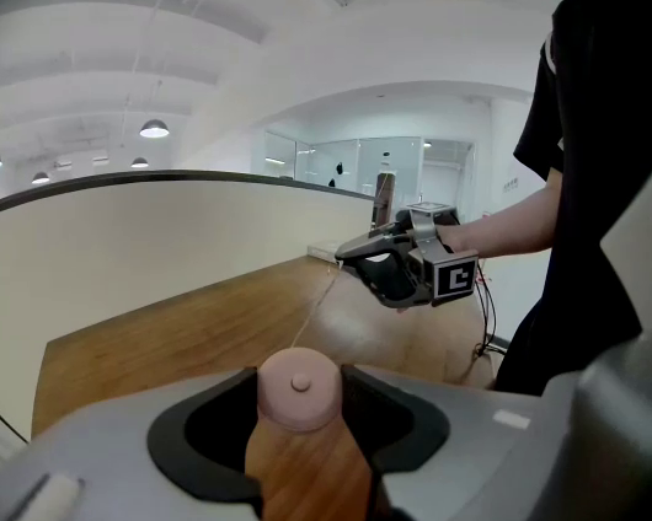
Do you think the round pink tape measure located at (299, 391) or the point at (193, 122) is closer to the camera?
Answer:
The round pink tape measure located at (299, 391)
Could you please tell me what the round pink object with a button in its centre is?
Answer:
It looks like a retractable tape measure.
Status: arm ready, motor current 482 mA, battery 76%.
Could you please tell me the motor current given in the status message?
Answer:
The motor current is 482 mA.
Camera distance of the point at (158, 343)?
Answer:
8.0 in
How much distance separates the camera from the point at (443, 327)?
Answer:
13.5 in
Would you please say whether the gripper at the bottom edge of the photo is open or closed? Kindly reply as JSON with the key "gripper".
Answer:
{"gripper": "closed"}
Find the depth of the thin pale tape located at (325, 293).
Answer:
16.9 in
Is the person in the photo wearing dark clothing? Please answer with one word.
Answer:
Yes
